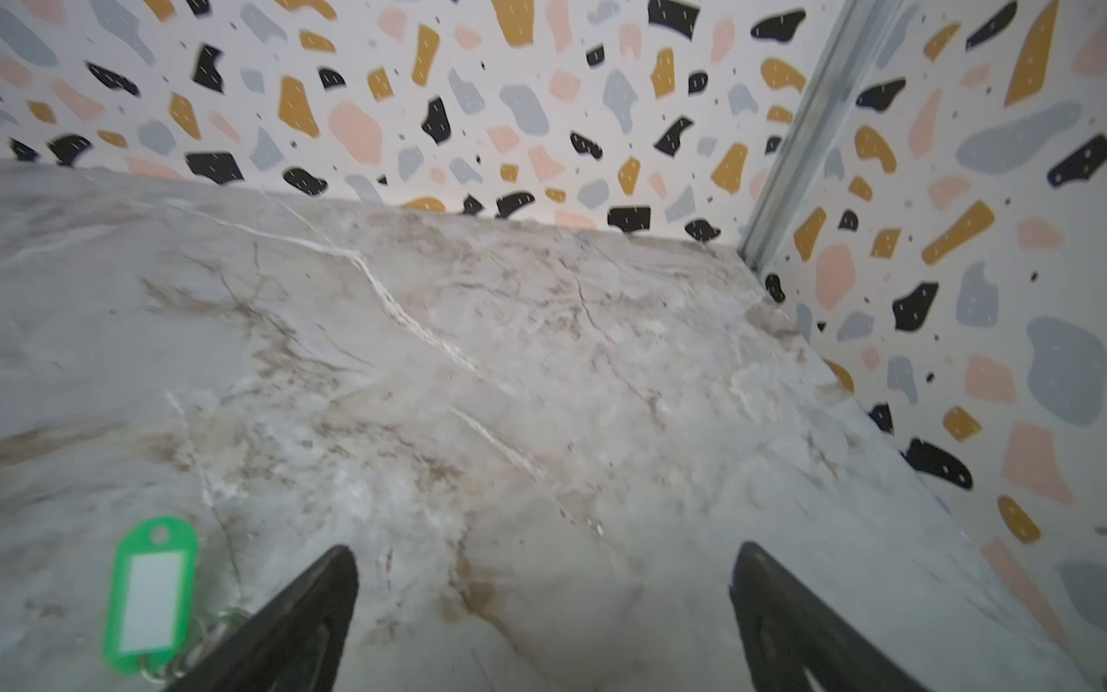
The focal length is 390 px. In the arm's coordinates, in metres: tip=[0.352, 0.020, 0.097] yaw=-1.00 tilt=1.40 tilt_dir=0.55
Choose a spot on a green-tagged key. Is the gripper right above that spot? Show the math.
Green-tagged key: at (153, 593)
Going straight down, the gripper lands at: (514, 681)
Error right in the picture ~ -0.131 m
Error up in the picture ~ 0.015 m
Picture right, in the arm's axes = (cos(yaw), sin(yaw)) = (cos(-1.00), sin(-1.00)) = (0.540, -0.841)
Picture up, in the arm's axes = (-sin(yaw), cos(yaw)) = (0.841, 0.540)
Move = error right * picture right + error up * picture up = -0.131 * (0.540, -0.841) + 0.015 * (0.841, 0.540) = (-0.058, 0.118) m
Target = tip + move = (0.352, 0.020) + (-0.058, 0.118) = (0.294, 0.138) m
Distance to move = sqrt((-0.058)**2 + 0.118**2) = 0.131 m
Lined up (within 0.02 m)? 0.131 >= 0.02, so no
